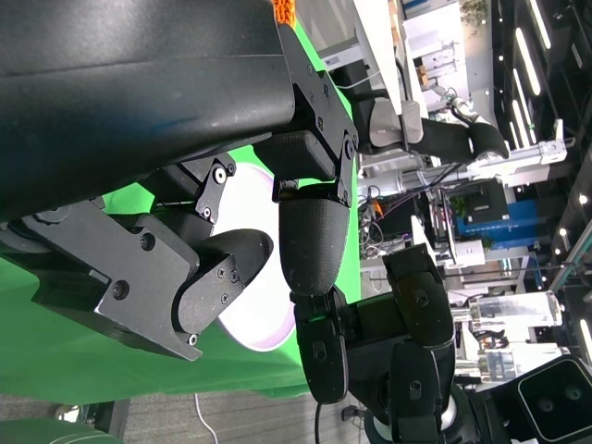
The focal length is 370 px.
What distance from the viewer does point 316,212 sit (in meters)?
0.132

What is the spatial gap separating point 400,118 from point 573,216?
446.4 centimetres

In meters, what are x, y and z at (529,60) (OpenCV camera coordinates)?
(3.014, -2.155, 4.752)

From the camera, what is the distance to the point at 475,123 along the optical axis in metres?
2.027

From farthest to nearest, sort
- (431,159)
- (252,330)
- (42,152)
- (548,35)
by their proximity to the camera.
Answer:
(548,35) → (431,159) → (252,330) → (42,152)

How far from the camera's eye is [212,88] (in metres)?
0.073

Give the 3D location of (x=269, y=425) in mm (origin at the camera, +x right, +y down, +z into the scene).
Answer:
(-142, 882, 1576)

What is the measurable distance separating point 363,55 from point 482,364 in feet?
3.934

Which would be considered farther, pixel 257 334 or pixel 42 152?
pixel 257 334

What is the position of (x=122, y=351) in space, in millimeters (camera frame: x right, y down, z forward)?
(-203, 145, 407)

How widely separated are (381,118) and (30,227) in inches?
76.60

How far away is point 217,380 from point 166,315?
455mm

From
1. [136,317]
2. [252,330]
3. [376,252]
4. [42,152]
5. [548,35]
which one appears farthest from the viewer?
[548,35]

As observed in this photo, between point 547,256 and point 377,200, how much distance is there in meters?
3.709

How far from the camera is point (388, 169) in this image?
2802 millimetres

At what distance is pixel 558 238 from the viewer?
16.538 feet

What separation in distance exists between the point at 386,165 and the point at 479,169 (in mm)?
717

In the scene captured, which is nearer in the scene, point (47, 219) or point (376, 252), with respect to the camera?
point (47, 219)

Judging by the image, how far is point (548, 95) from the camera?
4.731 meters

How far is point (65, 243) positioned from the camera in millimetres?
71

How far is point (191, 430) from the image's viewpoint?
46.21 inches

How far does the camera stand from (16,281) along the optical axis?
0.216 m

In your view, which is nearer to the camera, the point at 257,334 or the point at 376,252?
the point at 257,334
